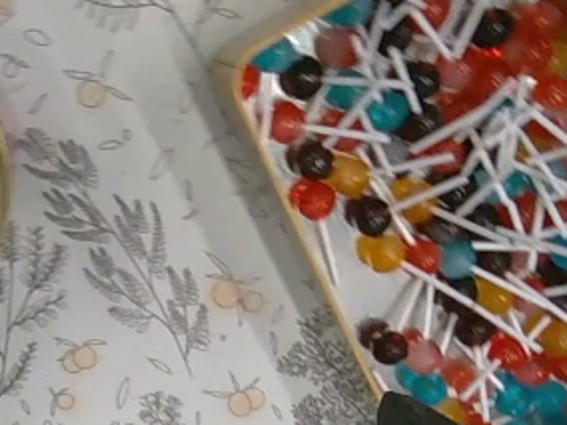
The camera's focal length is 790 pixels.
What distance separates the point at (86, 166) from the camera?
10.9 inches

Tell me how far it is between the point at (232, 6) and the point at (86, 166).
2.9 inches

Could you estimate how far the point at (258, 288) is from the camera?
11.9 inches

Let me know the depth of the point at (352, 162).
11.2 inches

